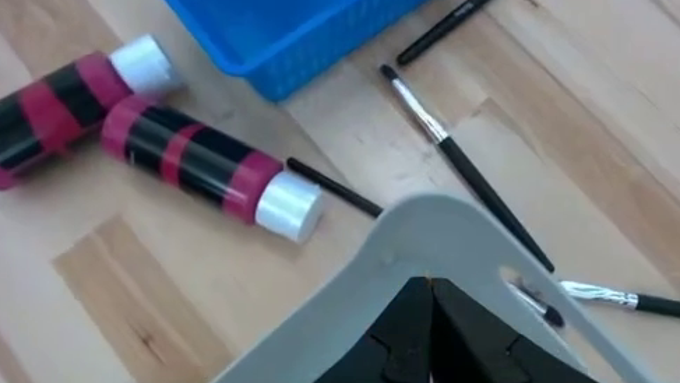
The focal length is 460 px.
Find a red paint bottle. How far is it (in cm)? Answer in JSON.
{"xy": [155, 139], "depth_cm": 19.6}
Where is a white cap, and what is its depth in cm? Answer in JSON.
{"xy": [289, 208], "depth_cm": 19.5}
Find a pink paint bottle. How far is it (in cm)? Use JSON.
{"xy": [21, 132], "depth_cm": 19.7}
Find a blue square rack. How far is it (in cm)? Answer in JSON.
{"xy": [279, 18], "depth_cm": 24.6}
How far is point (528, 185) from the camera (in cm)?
23.1
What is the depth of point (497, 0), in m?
0.26
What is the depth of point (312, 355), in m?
0.21
